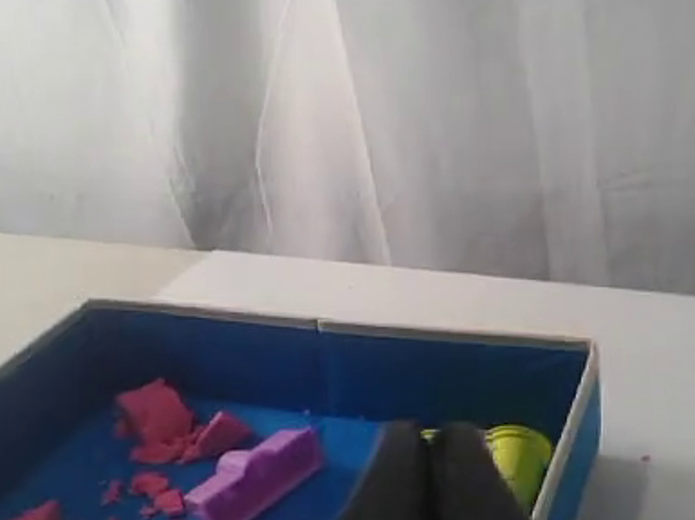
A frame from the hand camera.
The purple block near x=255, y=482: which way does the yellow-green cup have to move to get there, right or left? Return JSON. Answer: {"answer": "left"}
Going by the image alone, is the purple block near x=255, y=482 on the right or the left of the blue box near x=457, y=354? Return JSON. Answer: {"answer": "left"}
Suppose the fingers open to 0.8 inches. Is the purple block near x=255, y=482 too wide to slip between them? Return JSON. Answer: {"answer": true}
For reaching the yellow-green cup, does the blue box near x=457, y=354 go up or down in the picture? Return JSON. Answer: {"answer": "down"}
